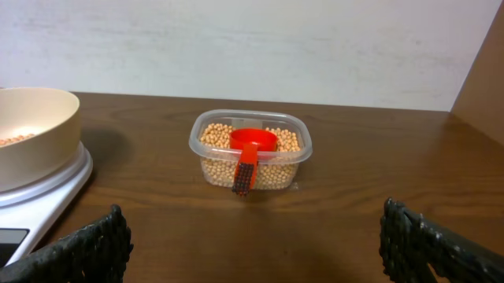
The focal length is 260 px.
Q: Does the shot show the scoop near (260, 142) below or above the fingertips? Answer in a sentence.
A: In the shot, the scoop near (260, 142) is above the fingertips.
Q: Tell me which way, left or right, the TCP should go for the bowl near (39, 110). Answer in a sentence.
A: To bring the tool in line with the bowl near (39, 110), nudge it left.
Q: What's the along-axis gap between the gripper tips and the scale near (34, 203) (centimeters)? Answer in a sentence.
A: Measured along the approach axis, the fingertips are short of the scale near (34, 203) by 14.9 cm.
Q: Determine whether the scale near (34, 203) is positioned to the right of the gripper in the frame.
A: no
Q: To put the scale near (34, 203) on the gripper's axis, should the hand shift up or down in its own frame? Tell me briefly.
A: Shift down.
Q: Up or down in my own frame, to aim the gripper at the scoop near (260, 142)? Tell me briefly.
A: Move the gripper down.
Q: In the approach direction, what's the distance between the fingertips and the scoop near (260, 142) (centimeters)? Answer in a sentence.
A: The scoop near (260, 142) lies ahead of the gripper tips, along the gripper axis, by 24.3 cm.
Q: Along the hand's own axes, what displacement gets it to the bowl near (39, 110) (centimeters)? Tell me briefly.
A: Move 29.0 cm left, 3.6 cm down and 25.9 cm forward.
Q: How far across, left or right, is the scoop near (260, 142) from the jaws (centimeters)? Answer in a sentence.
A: To be in line with the scoop near (260, 142), the fingertips should slide 1.3 cm right.
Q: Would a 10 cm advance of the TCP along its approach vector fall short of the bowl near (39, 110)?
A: yes
